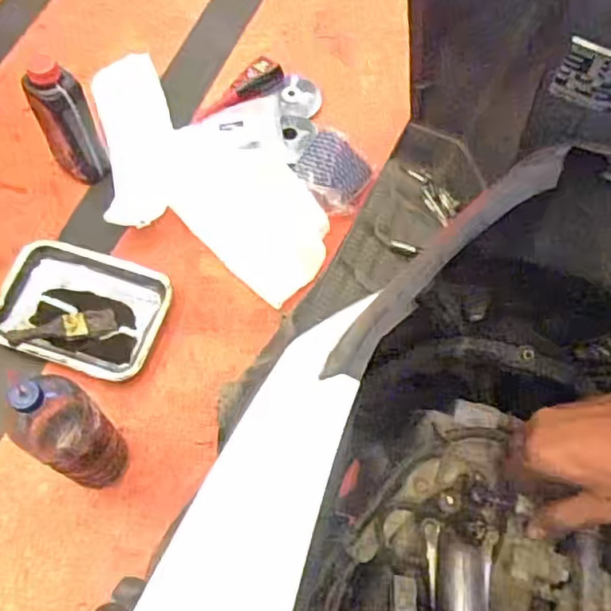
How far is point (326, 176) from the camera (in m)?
1.062
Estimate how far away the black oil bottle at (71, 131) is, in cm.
102.6
